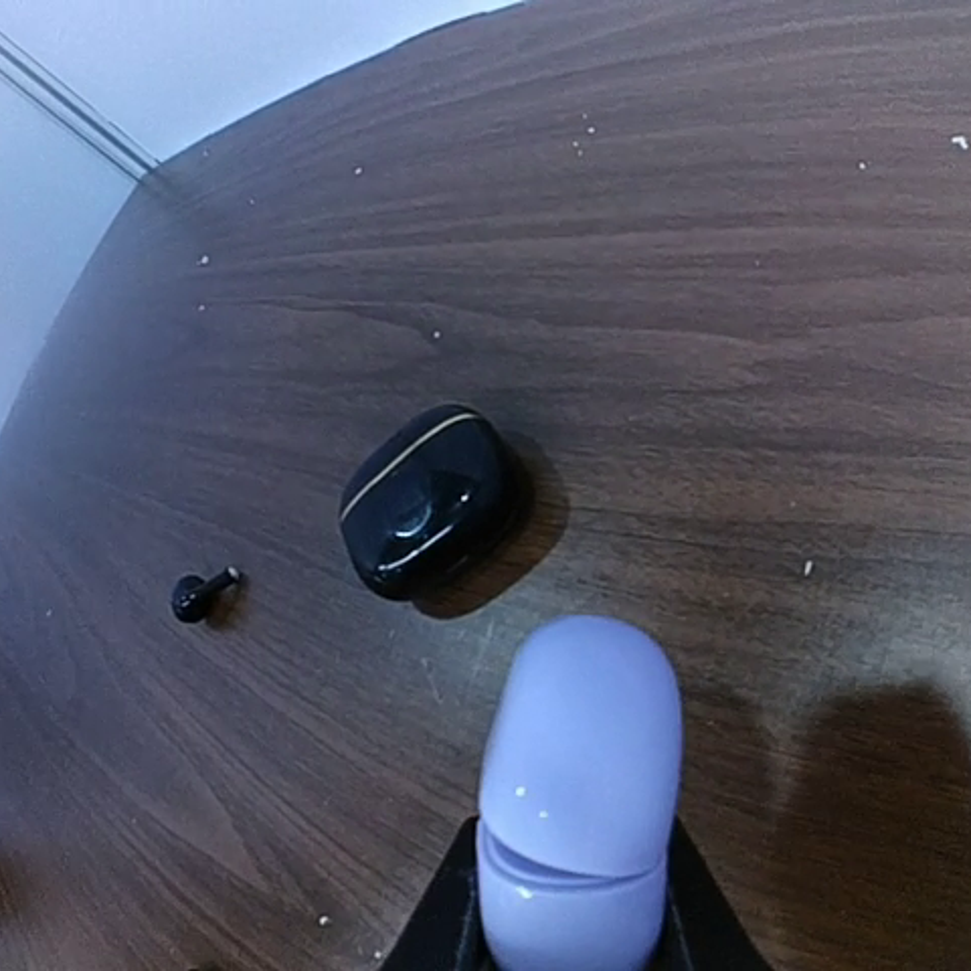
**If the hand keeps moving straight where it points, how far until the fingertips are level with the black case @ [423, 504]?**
Something like 9.3 centimeters.

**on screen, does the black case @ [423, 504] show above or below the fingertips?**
In the photo, the black case @ [423, 504] is above the fingertips.

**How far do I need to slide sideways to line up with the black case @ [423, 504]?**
Roughly 3.6 centimeters to the left for the black case @ [423, 504].

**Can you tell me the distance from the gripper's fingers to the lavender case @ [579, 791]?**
Looks like 3.5 centimeters.

